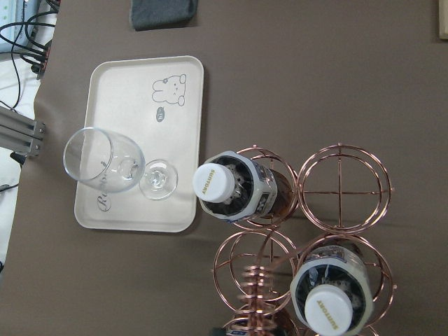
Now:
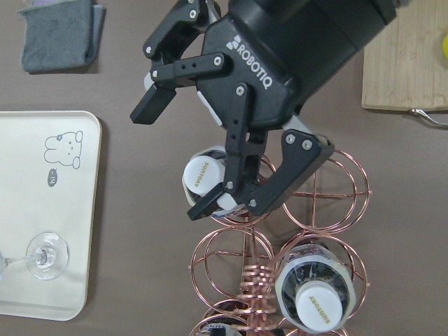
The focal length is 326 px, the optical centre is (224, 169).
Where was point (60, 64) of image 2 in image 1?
[166, 18]
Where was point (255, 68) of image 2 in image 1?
out of view
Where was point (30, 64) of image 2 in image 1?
[139, 20]
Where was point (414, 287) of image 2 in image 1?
out of view
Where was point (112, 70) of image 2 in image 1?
[210, 22]
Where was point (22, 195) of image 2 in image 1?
[134, 130]
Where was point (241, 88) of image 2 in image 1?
out of view
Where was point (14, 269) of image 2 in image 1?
[128, 193]
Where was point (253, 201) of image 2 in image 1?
moved
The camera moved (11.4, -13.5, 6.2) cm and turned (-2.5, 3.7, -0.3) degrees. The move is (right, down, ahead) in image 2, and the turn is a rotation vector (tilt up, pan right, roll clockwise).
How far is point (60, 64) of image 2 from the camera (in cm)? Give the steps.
Same point in image 1: (166, 18)
Lens distortion: small
Without the rotation = (166, 18) rotated by (2.5, -3.7, 0.3) degrees = (143, -2)
Parallax in x = 143 - 60 = 83 px
Pixels from centre = 143 - 224 = -81 px
Depth = (focal length * move right - pixels from centre * move ahead) / parallax = (326 * 11.4 - (-81) * 6.2) / 83 = (3716.4 - (-502.2)) / 83 = 4218.6 / 83 = 50.8 cm
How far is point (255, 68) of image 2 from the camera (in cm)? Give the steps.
Same point in image 1: out of view, so can't triangulate
Depth by eye ≈ 16.7 cm
